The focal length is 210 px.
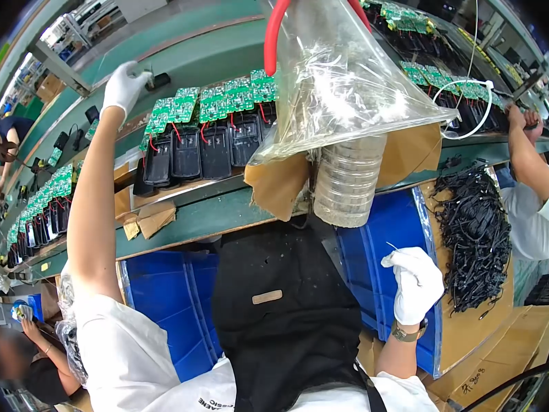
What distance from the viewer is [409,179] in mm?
356

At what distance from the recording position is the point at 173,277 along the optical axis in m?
0.584

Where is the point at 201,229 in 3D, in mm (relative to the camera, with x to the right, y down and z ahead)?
(-126, 40, 346)

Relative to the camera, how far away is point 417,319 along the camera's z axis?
0.218 metres

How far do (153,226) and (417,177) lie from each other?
20.73 inches

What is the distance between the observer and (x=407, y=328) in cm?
24.1

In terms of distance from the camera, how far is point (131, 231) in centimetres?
34.4

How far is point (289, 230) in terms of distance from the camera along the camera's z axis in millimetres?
516

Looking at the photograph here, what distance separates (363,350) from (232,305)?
745 mm

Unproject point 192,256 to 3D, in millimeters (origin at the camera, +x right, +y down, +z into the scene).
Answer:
(-319, 193, 753)

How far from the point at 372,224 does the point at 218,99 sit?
23.04 inches

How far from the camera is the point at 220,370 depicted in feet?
0.809

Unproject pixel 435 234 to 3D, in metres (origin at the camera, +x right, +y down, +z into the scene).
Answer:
(0.336, 0.053, 0.339)

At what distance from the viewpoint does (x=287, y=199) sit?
319 millimetres

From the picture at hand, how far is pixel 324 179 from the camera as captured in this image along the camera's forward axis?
0.653ft
